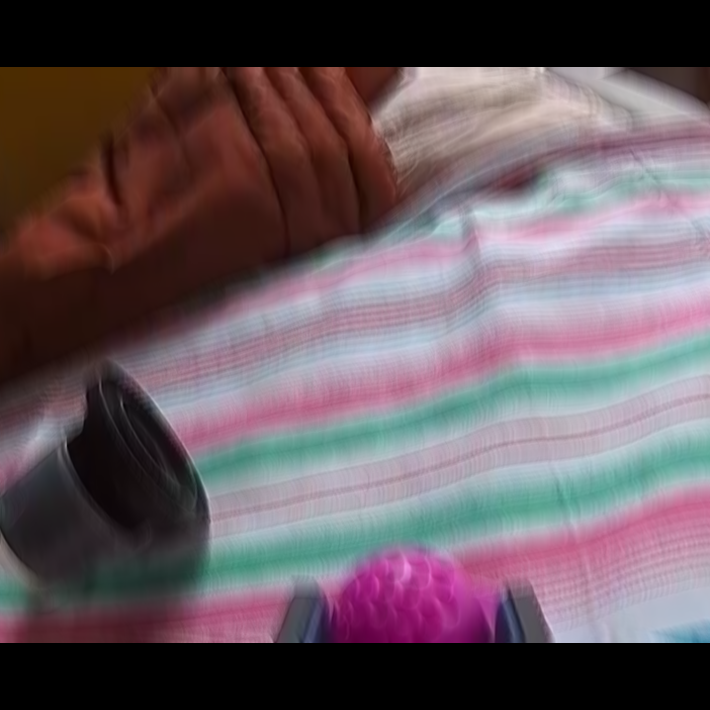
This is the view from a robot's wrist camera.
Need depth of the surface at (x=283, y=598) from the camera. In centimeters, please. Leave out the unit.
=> 16.3
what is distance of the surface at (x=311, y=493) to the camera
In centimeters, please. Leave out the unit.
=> 19.4
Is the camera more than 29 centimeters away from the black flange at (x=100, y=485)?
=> no
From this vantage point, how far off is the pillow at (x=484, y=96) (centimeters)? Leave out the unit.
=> 43.8
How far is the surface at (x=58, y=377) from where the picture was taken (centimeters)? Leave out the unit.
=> 32.3
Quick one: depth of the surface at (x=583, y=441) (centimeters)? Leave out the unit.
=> 17.4
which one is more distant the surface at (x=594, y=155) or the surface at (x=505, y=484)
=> surface at (x=594, y=155)
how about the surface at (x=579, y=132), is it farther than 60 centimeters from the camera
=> no
